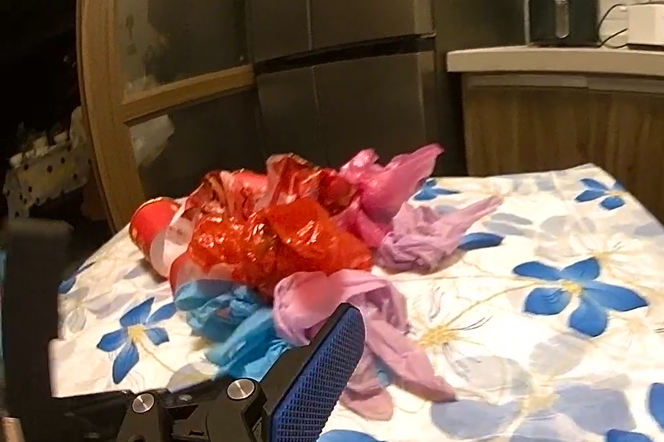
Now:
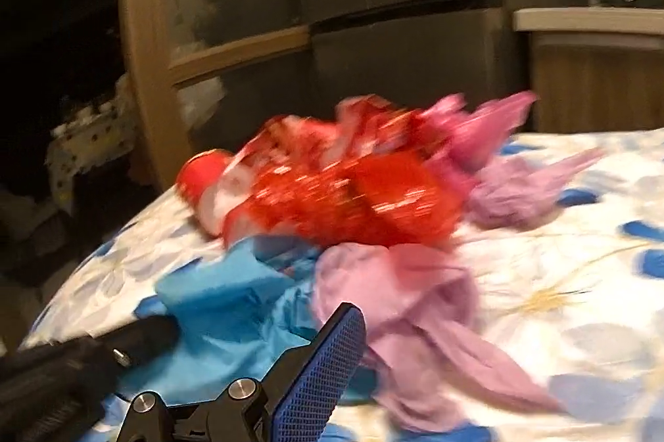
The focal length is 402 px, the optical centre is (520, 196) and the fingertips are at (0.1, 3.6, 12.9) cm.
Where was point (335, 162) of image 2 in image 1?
[262, 213]
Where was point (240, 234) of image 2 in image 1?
[185, 278]
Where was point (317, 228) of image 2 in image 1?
[246, 275]
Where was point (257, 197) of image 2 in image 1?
[197, 241]
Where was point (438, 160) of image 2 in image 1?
[353, 211]
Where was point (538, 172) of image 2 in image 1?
[441, 220]
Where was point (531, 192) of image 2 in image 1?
[432, 239]
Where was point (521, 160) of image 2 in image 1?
[428, 208]
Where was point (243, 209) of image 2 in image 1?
[186, 257]
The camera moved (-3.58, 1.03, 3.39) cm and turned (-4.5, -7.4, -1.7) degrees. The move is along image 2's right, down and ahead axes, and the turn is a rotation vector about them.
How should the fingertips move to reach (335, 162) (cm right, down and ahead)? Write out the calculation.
Match in image 1: (262, 213)
Lens distortion: too large to triangulate
Depth ≈ 25.3 cm
Right of the camera ≈ -12.7 cm
Down from the camera ≈ -2.4 cm
Offset = (right, down, depth) - fingertips = (-12.7, -2.4, 25.3) - (0.1, 3.6, 12.9) = (-12.8, -6.0, 12.4) cm
Between the fingers? no
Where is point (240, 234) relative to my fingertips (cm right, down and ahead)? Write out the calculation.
Match in image 1: (185, 278)
Lens distortion: too large to triangulate
Depth ≈ 22.1 cm
Right of the camera ≈ -18.8 cm
Down from the camera ≈ 2.5 cm
Offset = (right, down, depth) - fingertips = (-18.8, 2.5, 22.1) - (0.1, 3.6, 12.9) = (-18.9, -1.1, 9.2) cm
Between the fingers? no
